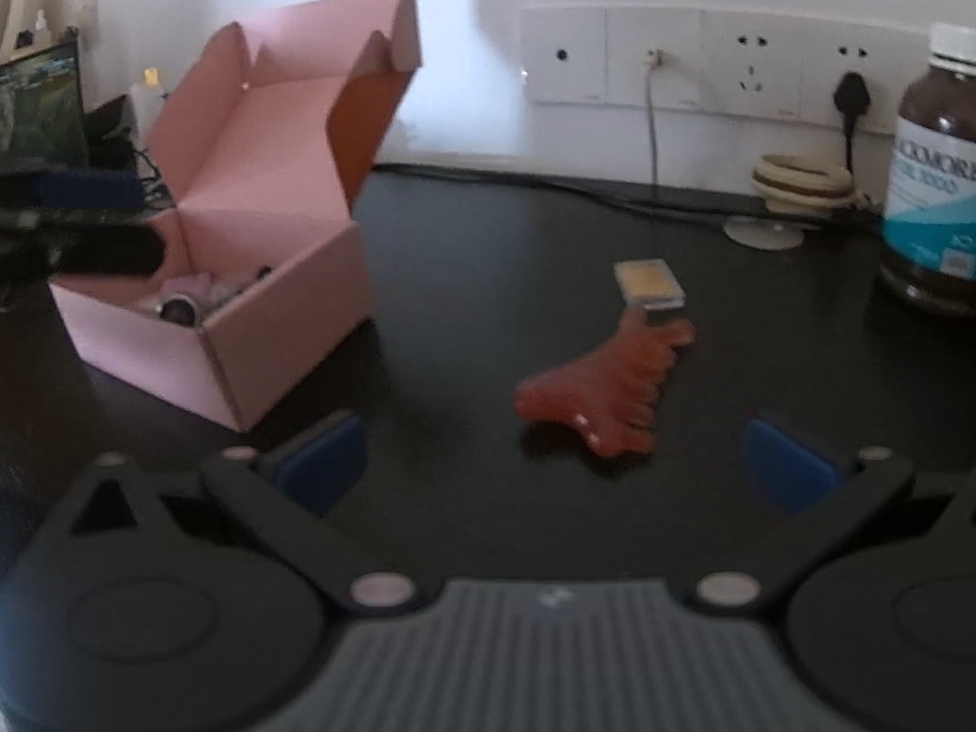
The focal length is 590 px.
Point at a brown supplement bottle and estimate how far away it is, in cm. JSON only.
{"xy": [960, 175], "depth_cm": 25.1}
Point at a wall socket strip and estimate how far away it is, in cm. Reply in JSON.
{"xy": [706, 64], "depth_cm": 46.2}
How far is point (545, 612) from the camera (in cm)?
5.2
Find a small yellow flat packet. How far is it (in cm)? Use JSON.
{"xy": [647, 282], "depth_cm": 33.9}
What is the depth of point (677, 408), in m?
0.246
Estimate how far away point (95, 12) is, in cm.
78.5
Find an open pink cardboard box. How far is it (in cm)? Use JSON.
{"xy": [231, 246], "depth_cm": 34.6}
